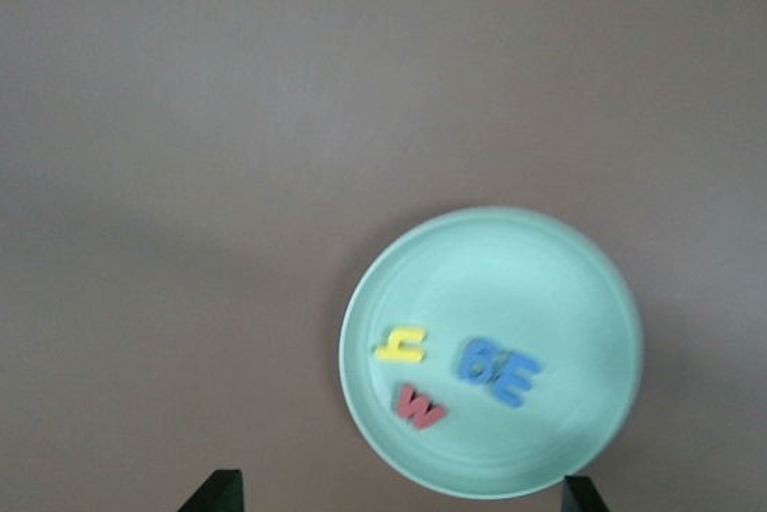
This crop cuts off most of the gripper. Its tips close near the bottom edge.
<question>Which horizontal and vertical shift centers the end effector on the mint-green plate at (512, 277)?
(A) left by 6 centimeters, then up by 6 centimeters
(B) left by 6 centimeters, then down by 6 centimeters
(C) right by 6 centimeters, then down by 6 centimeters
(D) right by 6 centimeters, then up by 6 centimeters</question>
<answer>(D)</answer>
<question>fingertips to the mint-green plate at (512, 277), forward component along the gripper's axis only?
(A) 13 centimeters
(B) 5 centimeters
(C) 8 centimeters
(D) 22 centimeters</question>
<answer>(D)</answer>
